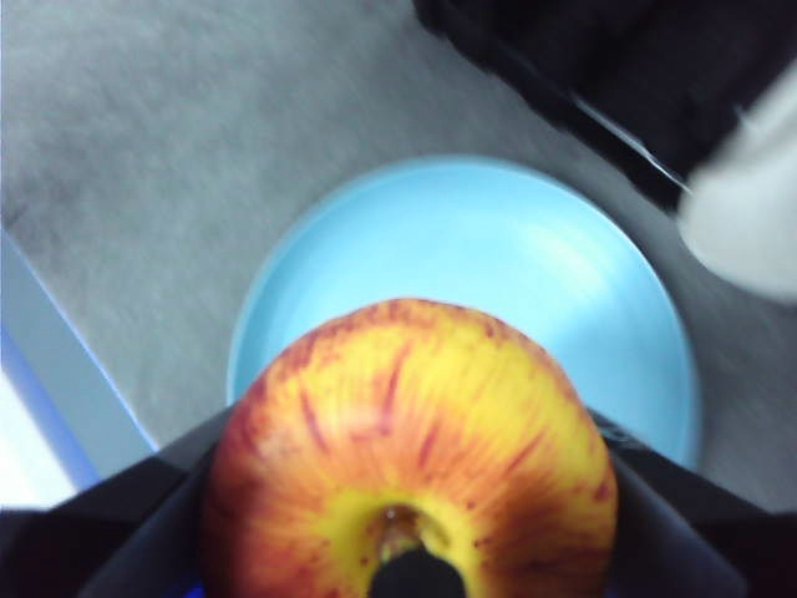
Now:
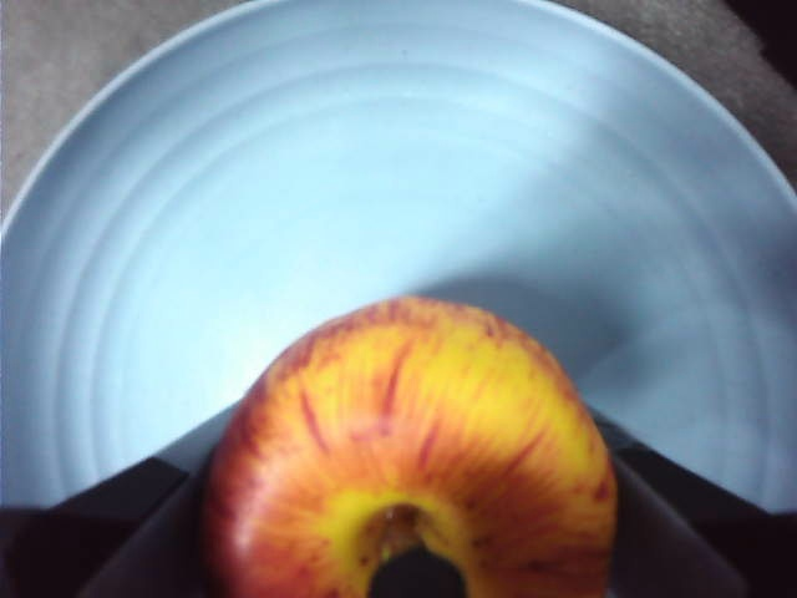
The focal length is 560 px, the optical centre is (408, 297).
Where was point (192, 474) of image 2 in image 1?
on the gripper
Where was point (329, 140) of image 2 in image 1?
[411, 235]
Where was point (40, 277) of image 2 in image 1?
[271, 305]
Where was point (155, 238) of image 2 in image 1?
[324, 287]
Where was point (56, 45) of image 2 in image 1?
[273, 198]
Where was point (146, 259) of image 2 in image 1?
[319, 297]
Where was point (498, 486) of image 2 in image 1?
moved
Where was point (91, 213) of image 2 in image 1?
[296, 274]
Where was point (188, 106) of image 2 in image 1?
[345, 222]
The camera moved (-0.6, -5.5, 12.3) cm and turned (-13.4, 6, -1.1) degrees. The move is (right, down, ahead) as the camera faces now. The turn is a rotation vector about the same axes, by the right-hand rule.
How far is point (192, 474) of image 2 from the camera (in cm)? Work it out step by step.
Match in image 1: it moves with the camera, so can't triangulate
Depth ≈ 9.1 cm
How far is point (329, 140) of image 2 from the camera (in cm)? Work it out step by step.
Match in image 1: (411, 235)
Lens distortion: small
Corrected for the turn = (411, 235) rotated by (13.4, -6, 1.1) degrees = (353, 95)
Shift in y = 95 − 140 = -45 px
Pixels from centre = 95 − 297 = -202 px
Depth = (focal length × move down − pixels from centre × move ahead) ÷ shift = (560 × (-5.5) − (-202) × 12.3) ÷ (-45) = (-3080 − (-2484.6)) ÷ (-45) = -595.4 ÷ (-45) = 13.2 cm
